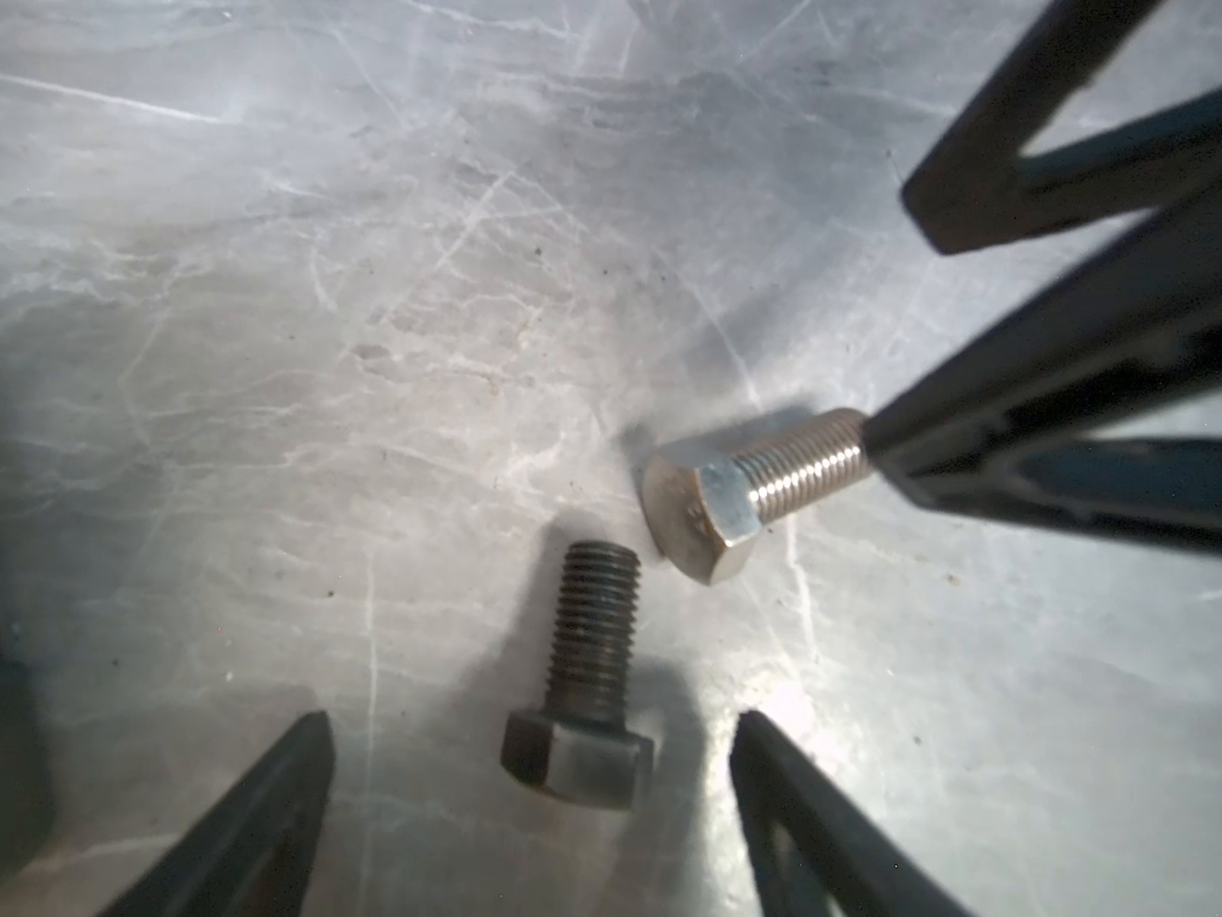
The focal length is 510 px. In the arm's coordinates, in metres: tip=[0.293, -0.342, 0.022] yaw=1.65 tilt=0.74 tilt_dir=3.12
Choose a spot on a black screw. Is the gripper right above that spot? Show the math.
Black screw: pixel (581, 675)
Where the gripper would land: (530, 745)
Error right in the image ~ 0.008 m
Error up in the image ~ 0.012 m
Image right, in the arm's axes = (cos(yaw), sin(yaw)) = (cos(1.65), sin(1.65)) = (-0.079, 0.997)
Image up, in the arm's axes = (-sin(yaw), cos(yaw)) = (-0.997, -0.079)
Move = error right * image right + error up * image up = 0.008 * (-0.079, 0.997) + 0.012 * (-0.997, -0.079) = (-0.013, 0.007) m
New position = tip + move = (0.293, -0.342) + (-0.013, 0.007) = (0.280, -0.335) m
Distance to move = sqrt((-0.013)**2 + 0.007**2) = 0.015 m
Lined up (within 0.02 m)? 0.015 < 0.02, so yes
